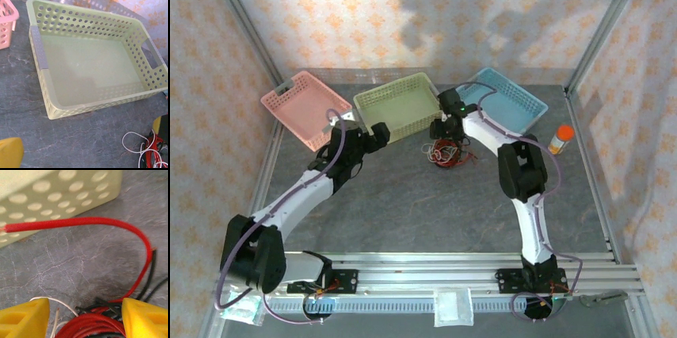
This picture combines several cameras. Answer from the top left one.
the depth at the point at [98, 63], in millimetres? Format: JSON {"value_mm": 379}
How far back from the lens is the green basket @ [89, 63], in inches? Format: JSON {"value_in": 14.5}
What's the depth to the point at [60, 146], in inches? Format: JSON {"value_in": 10.2}
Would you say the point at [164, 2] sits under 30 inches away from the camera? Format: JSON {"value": true}
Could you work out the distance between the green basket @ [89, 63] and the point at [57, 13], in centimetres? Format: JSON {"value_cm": 12.7}
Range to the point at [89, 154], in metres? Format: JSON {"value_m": 0.271}
